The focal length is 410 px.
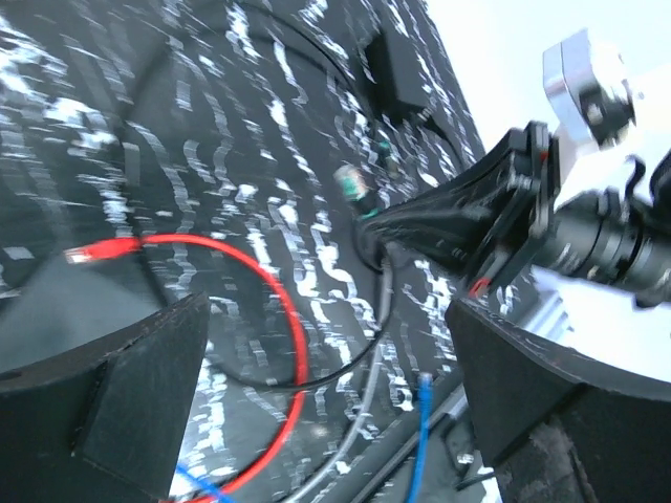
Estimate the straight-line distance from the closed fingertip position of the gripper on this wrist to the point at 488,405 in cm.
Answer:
6.1

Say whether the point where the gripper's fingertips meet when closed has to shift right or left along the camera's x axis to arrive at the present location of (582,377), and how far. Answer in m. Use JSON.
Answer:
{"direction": "right", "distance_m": 0.049}

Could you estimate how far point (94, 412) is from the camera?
0.075 metres

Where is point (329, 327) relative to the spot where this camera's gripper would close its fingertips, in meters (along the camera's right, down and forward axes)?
(-0.006, 0.054, 0.267)

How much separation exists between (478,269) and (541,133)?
9.0cm

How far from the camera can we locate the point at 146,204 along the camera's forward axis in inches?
12.96

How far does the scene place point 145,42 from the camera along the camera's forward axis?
355 millimetres

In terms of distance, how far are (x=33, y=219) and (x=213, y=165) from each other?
14.6cm

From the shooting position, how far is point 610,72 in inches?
7.05

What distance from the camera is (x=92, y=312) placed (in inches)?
10.61

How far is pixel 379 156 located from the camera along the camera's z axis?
0.514 m

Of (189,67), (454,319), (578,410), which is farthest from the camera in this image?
(189,67)

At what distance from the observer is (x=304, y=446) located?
373 mm

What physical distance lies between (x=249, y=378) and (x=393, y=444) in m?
0.191

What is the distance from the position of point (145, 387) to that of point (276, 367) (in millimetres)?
284

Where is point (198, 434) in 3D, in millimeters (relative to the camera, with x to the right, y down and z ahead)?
(-109, 141, 319)

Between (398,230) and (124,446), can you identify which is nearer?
(124,446)

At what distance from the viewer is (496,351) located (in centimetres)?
10.8

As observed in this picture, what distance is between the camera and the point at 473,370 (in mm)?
125

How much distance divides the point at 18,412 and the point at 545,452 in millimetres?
94

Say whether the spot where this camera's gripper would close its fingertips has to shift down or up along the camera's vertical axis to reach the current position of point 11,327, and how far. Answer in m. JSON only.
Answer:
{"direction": "down", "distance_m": 0.024}

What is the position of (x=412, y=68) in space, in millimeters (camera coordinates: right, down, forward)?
(100, -249, 541)

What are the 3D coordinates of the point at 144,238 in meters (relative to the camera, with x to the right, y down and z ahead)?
(-0.153, -0.013, 0.323)

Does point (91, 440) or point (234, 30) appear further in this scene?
point (234, 30)

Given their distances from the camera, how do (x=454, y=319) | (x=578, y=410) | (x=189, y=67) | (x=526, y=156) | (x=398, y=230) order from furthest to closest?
(x=189, y=67) > (x=398, y=230) > (x=526, y=156) > (x=454, y=319) > (x=578, y=410)

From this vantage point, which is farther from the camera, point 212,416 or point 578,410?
point 212,416

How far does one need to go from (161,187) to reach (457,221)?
240 millimetres
